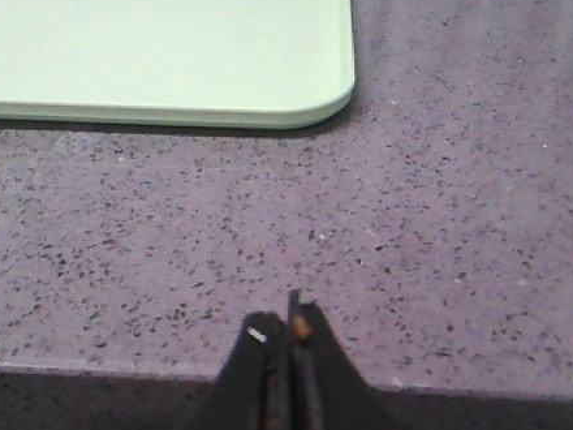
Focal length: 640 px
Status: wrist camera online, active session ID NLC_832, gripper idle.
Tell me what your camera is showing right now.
A speckled, purplish-grey countertop with part of a pale green, round-cornered flat object at the top left, and the blurry dark tips of a gripper at the bottom.

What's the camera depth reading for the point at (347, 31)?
35.1 centimeters

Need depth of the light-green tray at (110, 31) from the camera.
36.2 centimeters

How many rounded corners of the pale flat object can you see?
Just one

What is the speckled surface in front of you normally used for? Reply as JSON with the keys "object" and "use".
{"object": "countertop", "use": "putting things on and working on, such as preparing food"}

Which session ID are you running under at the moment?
NLC_832

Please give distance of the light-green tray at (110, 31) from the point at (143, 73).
6.0 centimeters

